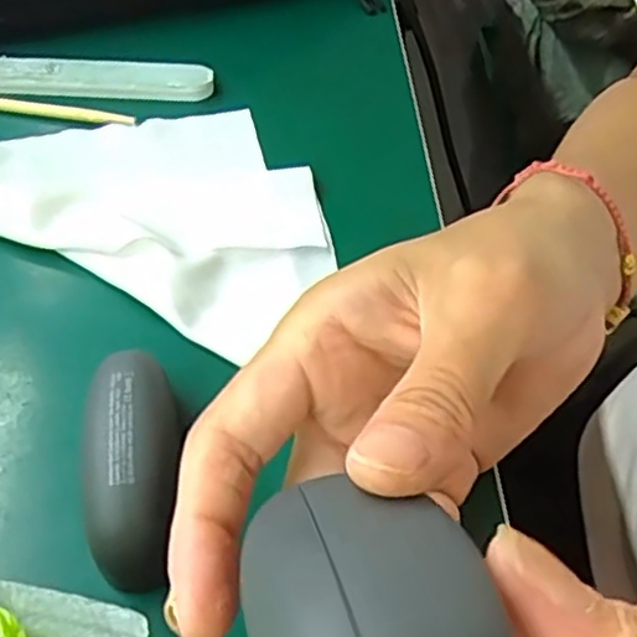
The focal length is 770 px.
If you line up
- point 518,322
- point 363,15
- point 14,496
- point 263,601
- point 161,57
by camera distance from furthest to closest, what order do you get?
point 363,15
point 161,57
point 14,496
point 518,322
point 263,601

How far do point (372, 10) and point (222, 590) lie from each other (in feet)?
1.103

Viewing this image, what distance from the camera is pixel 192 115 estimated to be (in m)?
0.341

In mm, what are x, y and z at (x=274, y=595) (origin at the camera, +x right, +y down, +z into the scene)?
(-8, 50, 138)

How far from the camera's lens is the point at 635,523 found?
348 millimetres

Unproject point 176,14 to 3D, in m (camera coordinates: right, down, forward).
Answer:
(-0.073, -0.156, 0.394)

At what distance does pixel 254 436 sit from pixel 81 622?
0.057m

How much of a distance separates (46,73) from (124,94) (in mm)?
38

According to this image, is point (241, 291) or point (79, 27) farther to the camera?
point (79, 27)

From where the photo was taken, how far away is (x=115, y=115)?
13.23 inches

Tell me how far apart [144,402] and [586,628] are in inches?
4.92

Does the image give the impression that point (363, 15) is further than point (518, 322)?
Yes

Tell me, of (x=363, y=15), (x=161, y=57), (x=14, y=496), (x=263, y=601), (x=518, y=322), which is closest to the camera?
(x=263, y=601)

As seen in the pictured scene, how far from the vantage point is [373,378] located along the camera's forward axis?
0.632ft

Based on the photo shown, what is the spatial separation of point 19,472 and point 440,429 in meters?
0.131

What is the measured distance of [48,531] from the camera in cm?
21.0

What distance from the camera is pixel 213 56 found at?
1.191 ft

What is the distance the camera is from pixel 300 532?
0.149 metres

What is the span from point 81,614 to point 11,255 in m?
0.153

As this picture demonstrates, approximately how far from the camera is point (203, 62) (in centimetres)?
35.9

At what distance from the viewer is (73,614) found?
0.568ft

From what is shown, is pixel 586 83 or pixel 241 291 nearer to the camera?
pixel 241 291

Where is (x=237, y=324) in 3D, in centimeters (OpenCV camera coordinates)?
(-2.9, 0.2, 27.3)
